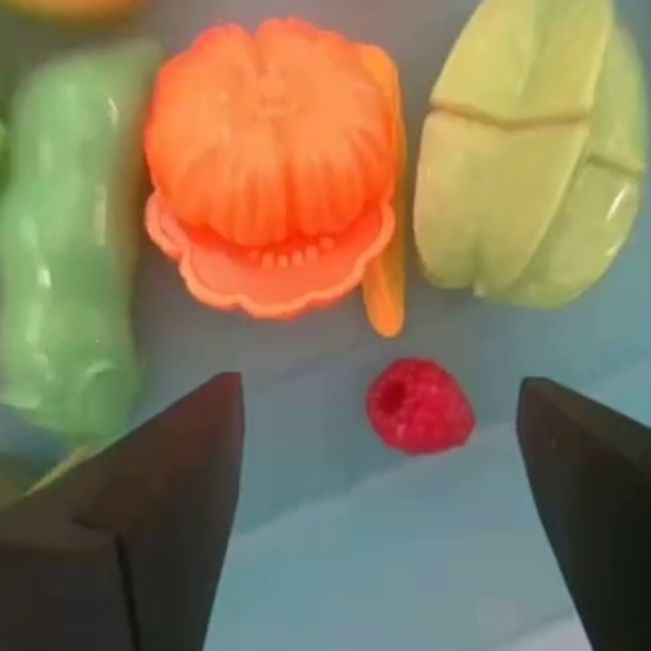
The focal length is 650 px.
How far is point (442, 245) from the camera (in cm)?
13.9
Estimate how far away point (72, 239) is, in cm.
12.8
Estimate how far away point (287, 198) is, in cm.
12.8
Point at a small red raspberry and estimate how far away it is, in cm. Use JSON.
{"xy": [419, 407], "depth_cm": 15.6}
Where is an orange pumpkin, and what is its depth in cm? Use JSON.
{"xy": [273, 158], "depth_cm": 12.4}
